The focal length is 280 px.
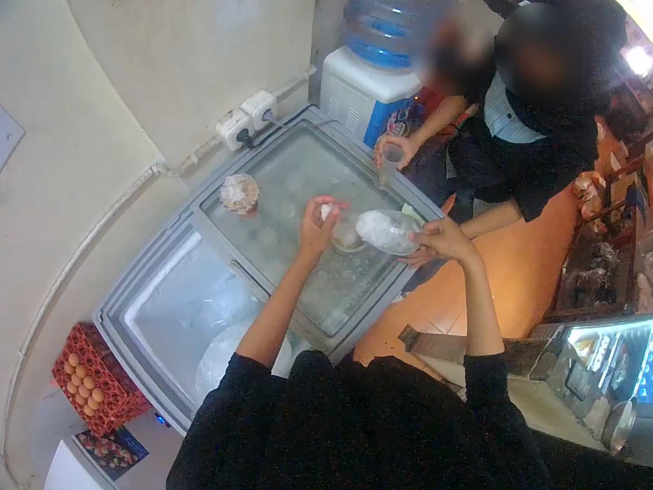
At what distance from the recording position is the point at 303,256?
19.84 inches

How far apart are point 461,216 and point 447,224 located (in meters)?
0.463

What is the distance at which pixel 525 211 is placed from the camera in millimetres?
530

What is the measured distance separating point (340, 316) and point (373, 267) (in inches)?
5.59

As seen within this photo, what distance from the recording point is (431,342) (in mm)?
1332

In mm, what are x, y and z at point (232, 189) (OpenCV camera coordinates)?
(-202, -119, 556)

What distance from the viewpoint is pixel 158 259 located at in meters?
0.646

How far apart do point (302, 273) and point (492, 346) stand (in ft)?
1.170

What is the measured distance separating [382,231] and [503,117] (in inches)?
15.15

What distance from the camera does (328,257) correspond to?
0.655m

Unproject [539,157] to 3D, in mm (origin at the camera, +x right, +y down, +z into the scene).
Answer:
(478, -200, 458)

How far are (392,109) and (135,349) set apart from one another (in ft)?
3.381

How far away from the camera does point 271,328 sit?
0.443 m

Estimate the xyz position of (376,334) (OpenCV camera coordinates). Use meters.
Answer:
(0.263, 0.476, 1.392)

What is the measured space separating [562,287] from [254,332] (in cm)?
212.6

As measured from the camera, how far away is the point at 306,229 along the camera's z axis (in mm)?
520

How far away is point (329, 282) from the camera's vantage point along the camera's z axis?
0.643 m

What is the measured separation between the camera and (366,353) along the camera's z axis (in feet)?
4.407
